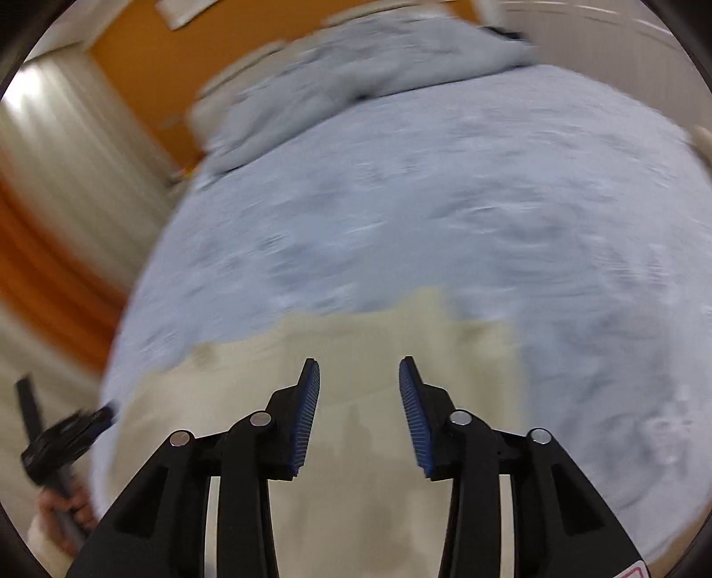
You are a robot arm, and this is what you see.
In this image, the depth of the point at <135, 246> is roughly 125.9 cm.
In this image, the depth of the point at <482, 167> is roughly 33.6 cm.
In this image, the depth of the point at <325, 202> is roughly 43.9 cm.
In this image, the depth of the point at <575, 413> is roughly 14.5 cm.
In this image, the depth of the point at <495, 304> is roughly 22.4 cm.
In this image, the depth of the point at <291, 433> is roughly 7.6 cm.
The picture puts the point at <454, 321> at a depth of 23.2 cm.
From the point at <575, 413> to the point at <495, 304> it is 12.0 cm.
